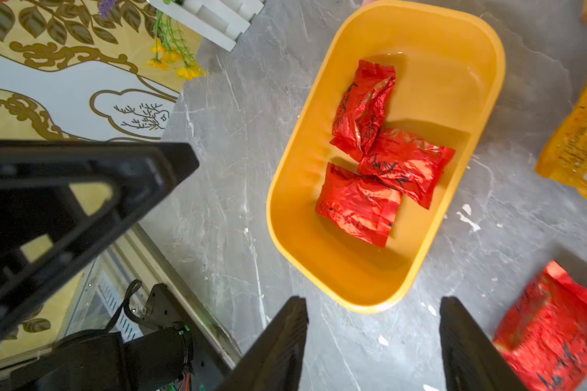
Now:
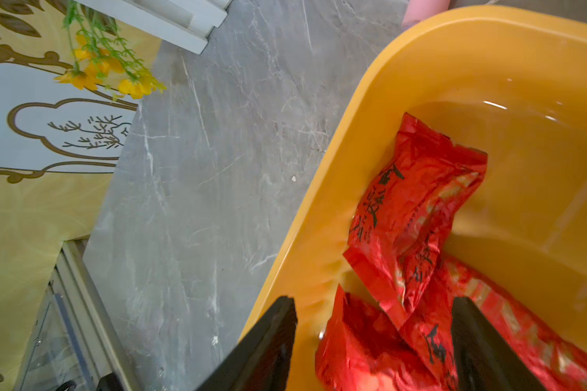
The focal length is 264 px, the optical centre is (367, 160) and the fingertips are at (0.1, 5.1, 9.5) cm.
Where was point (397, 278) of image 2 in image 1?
[357, 134]
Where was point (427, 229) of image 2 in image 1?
[370, 109]
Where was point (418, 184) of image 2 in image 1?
[365, 86]
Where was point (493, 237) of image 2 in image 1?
[408, 119]
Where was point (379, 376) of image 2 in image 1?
[349, 186]
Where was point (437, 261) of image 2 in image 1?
[377, 129]
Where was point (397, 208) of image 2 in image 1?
[355, 98]
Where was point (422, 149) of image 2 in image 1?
[367, 73]
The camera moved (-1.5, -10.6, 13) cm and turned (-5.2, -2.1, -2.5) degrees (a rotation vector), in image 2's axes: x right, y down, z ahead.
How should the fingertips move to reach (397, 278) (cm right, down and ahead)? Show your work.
In image 1: (357, 134)
Lens distortion: small
Corrected for the turn = (357, 134) rotated by (5.2, 2.1, 2.5) degrees = (368, 109)
Disparity in y = 109 - 278 = -169 px
Pixels from centre = 109 - 160 = -51 px
Depth = (focal length × move down - pixels from centre × move ahead) / disparity = (264 × (-10.6) - (-51) × 13) / (-169) = (-2798.4 - (-663)) / (-169) = -2135.4 / (-169) = 12.6 cm
Right of the camera ≈ 1.4 cm
Down from the camera ≈ 5.3 cm
Offset = (right, down, depth) - fingertips = (1.4, 5.3, 12.6) - (0.1, 5.1, 9.5) = (1.3, 0.2, 3.1) cm
Between the fingers? no
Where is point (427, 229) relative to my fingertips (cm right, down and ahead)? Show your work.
In image 1: (370, 109)
Lens distortion: small
Corrected for the turn = (370, 109) rotated by (5.2, 2.1, 2.5) degrees = (383, 84)
Disparity in y = 84 - 229 = -145 px
Pixels from centre = 84 - 160 = -76 px
Depth = (focal length × move down - pixels from centre × move ahead) / disparity = (264 × (-10.6) - (-76) × 13) / (-145) = (-2798.4 - (-988)) / (-145) = -1810.4 / (-145) = 12.5 cm
Right of the camera ≈ 2.8 cm
Down from the camera ≈ 3.0 cm
Offset = (right, down, depth) - fingertips = (2.8, 3.0, 12.5) - (0.1, 5.1, 9.5) = (2.7, -2.1, 3.0) cm
Between the fingers? no
